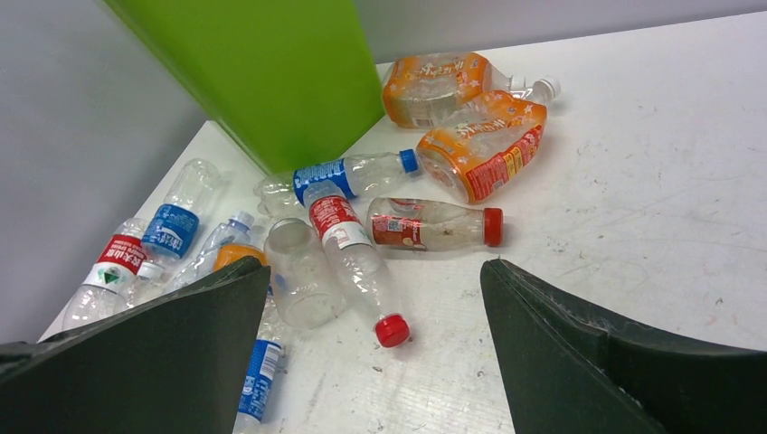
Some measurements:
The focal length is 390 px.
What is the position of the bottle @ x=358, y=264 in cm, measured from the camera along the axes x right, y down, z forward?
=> (-2.3, 5.0, 41.2)
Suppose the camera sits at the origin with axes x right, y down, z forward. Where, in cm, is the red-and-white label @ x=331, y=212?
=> (-5.7, -0.5, 45.4)
